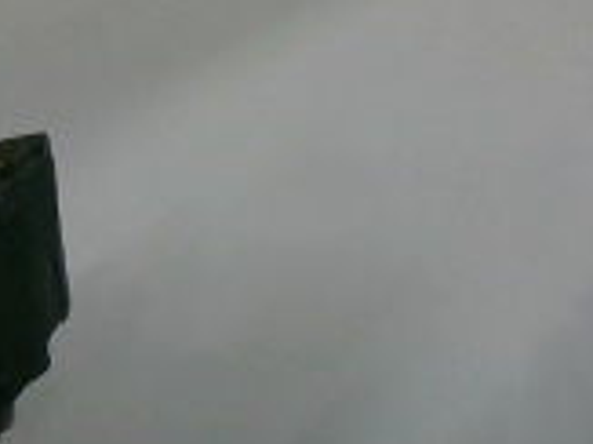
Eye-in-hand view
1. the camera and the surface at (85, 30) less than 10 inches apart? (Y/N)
Y.
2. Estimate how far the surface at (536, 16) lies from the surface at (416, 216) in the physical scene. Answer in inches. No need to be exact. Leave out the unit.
3
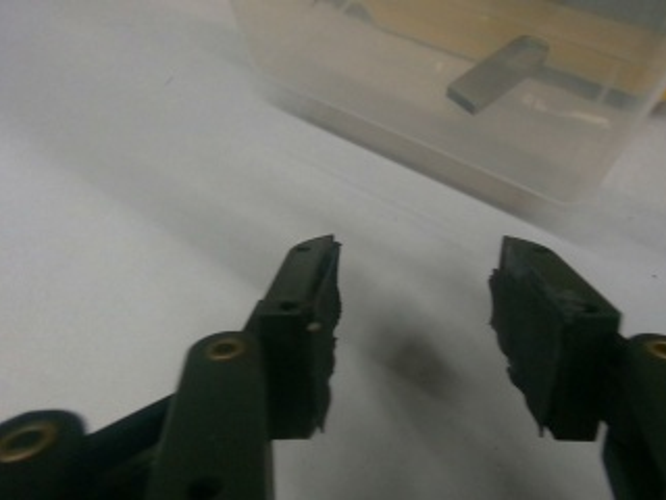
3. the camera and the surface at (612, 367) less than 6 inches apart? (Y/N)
Y.
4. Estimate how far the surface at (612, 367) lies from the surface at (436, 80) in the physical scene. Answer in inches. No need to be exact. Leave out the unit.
6
